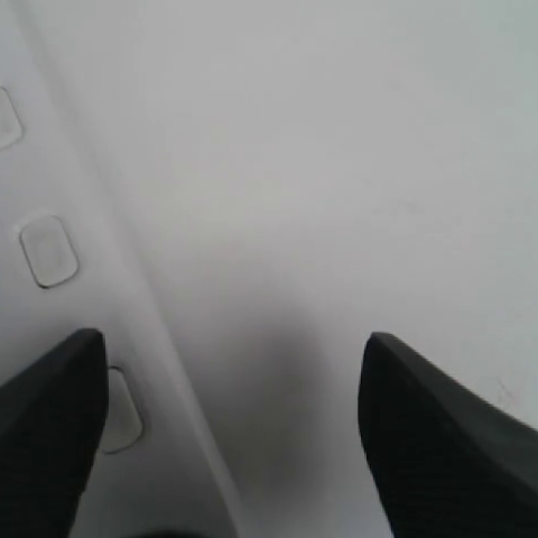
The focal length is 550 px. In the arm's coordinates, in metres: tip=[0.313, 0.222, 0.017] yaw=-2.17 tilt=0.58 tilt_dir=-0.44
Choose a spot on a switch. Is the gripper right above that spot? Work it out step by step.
Switch: at (121, 410)
Going straight down, the gripper lands at: (240, 394)
Offset right in the image ≈ -0.027 m
Offset up in the image ≈ -0.004 m
Image right, in the arm's axes = (cos(yaw), sin(yaw)) = (cos(-2.17), sin(-2.17)) = (-0.564, -0.826)
Image up, in the arm's axes = (-sin(yaw), cos(yaw)) = (0.826, -0.564)
Move = offset right * image right + offset up * image up = -0.027 * (-0.564, -0.826) + (-0.004) * (0.826, -0.564) = (0.012, 0.025) m
Goal = tip + move = (0.313, 0.222) + (0.012, 0.025) = (0.325, 0.247) m
Length of the move = sqrt(0.012^2 + 0.025^2) = 0.028 m
Lined up (within 0.02 m)? 0.028 >= 0.02, so no
